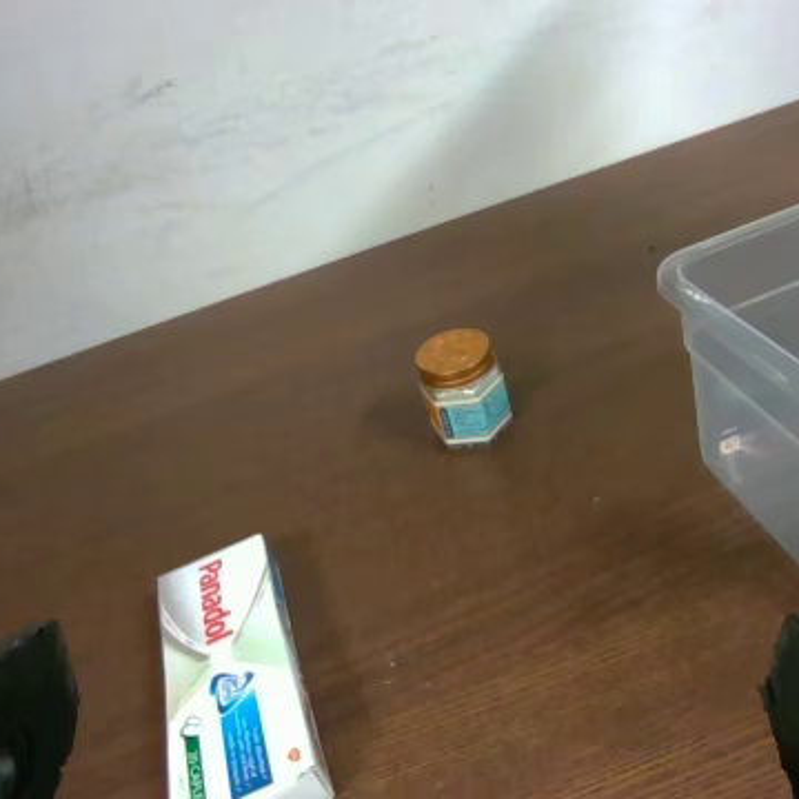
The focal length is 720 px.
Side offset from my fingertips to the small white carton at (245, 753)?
left 0.061 meters
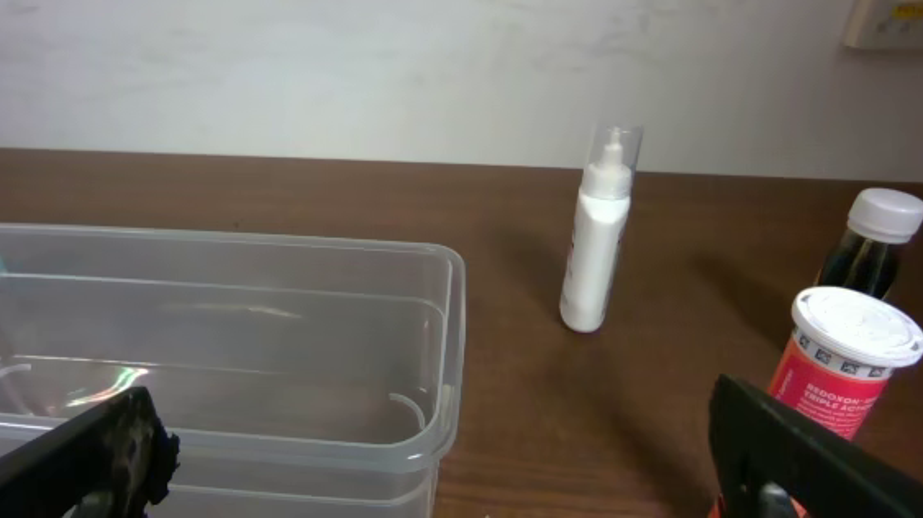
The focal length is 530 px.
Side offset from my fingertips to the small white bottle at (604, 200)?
right 0.114 meters
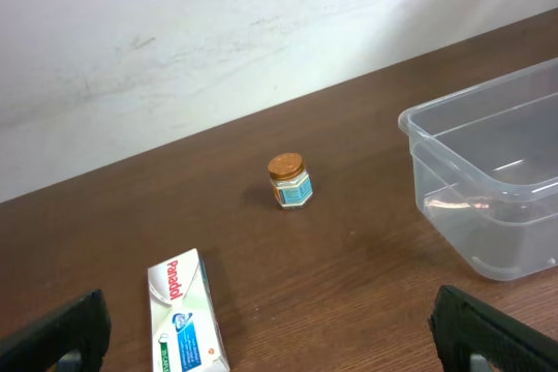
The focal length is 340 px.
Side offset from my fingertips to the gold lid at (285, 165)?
right 0.013 meters
